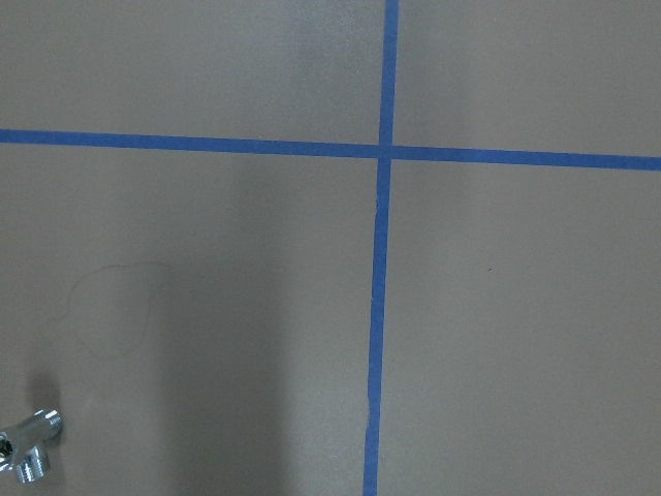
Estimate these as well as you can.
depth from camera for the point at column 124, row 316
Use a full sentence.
Measured from the camera, the point at column 124, row 316 is 35.4 cm away.
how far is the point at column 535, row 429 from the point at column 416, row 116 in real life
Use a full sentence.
The estimated distance from the point at column 535, row 429 to the point at column 416, row 116 is 25.0 cm.
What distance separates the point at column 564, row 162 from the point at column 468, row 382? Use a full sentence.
The distance separating the point at column 564, row 162 and the point at column 468, row 382 is roughly 18.0 cm.
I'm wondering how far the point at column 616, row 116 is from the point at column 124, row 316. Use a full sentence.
A string stretched from the point at column 124, row 316 to the point at column 616, row 116 would measure 39.7 cm.
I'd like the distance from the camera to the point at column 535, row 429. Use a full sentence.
The camera depth at the point at column 535, row 429 is 35.5 cm.
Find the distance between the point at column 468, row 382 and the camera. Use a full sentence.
The estimated depth of the point at column 468, row 382 from the camera is 35.5 cm.
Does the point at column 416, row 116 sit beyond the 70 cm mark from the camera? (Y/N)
N
